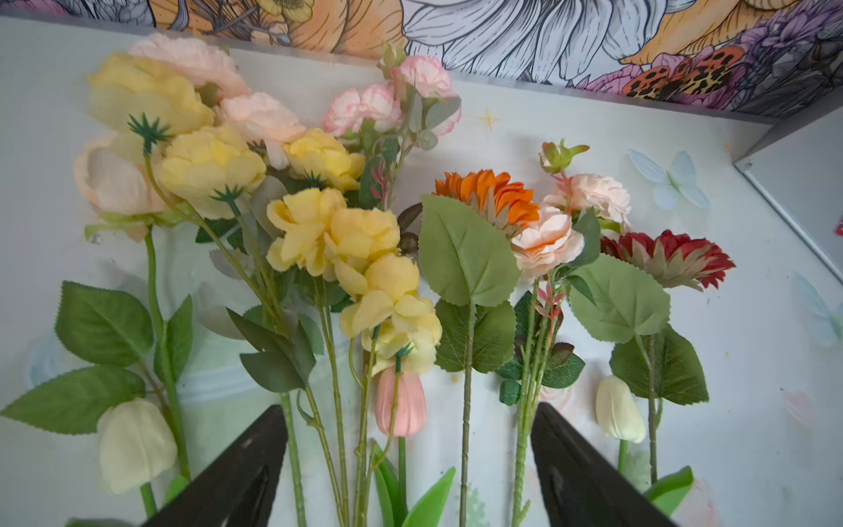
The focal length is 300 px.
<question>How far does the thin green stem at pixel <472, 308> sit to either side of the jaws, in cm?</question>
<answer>5 right</answer>
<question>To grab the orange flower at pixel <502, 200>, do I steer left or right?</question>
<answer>right</answer>
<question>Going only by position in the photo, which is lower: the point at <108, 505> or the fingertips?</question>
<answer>the point at <108, 505></answer>
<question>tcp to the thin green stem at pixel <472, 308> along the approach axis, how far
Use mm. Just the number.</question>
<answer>122</answer>
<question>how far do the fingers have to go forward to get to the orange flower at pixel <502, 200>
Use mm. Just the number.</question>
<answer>147</answer>
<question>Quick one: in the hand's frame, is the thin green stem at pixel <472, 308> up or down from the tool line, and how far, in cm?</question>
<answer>5 down</answer>
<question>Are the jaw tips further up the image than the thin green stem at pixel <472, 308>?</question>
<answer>no</answer>
